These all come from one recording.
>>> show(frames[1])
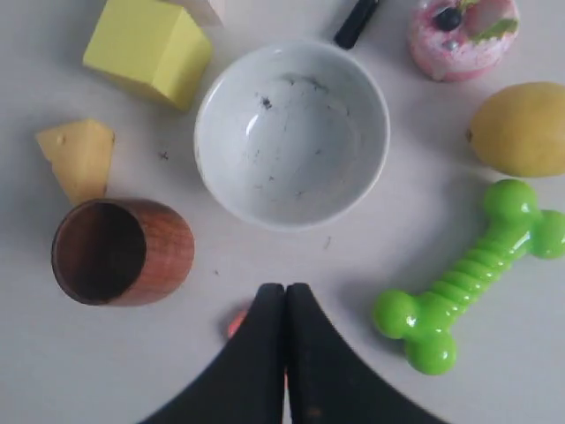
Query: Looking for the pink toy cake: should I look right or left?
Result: right
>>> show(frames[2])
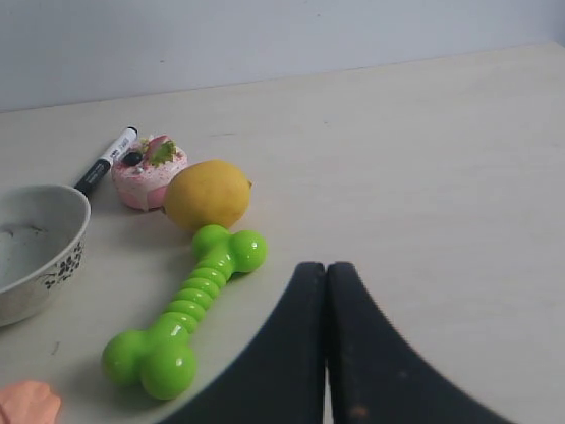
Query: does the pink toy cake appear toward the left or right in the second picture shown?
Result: left
